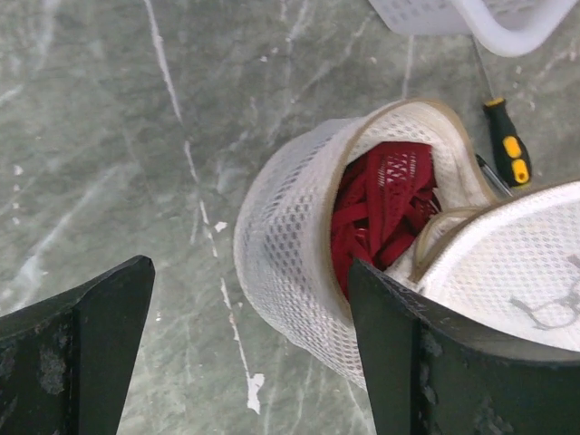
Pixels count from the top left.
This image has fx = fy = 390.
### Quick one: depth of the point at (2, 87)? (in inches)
8.3 in or so.

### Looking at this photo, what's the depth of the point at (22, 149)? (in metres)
Depth: 0.218 m.

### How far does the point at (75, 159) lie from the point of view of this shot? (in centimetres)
23.1 cm, roughly.

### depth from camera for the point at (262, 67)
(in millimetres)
Roughly 275 mm.

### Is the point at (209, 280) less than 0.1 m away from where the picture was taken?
no

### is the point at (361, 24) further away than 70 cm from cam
no

